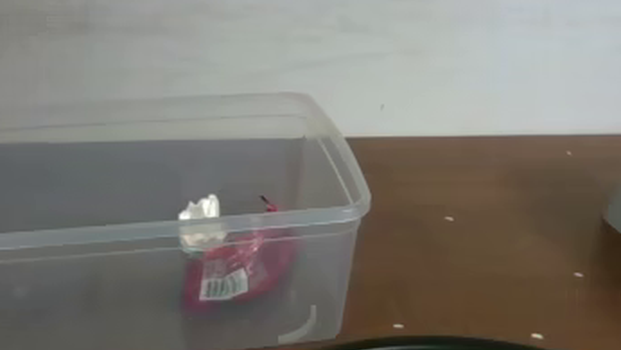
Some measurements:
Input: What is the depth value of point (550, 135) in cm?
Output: 65.7 cm.
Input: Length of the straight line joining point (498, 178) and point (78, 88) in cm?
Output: 42.2 cm.
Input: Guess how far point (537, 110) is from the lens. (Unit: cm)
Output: 64.4 cm.
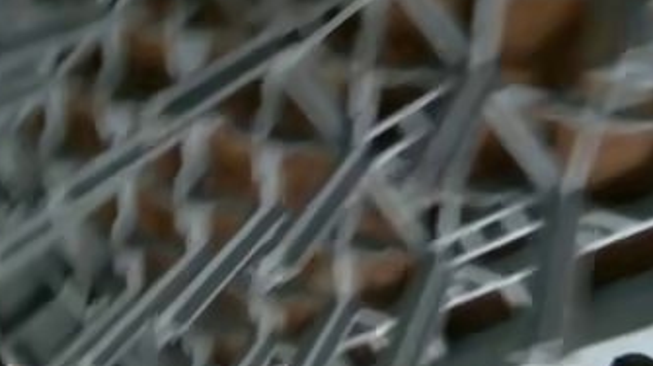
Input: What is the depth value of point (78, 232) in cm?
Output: 33.6 cm.
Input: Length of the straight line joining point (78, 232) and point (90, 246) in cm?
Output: 1.0 cm.
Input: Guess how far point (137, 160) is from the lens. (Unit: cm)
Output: 22.7 cm.
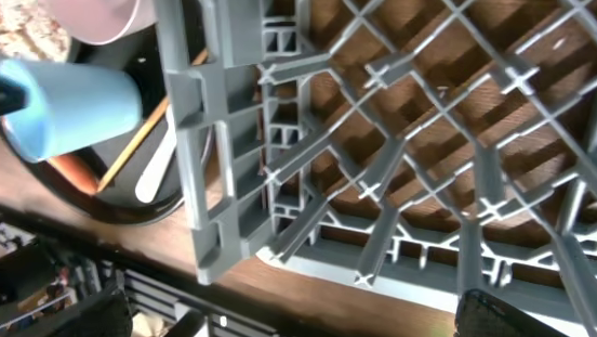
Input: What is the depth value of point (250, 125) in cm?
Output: 26.3 cm.
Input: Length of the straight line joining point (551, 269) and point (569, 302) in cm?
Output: 3.0 cm.
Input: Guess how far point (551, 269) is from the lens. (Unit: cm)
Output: 22.1 cm.
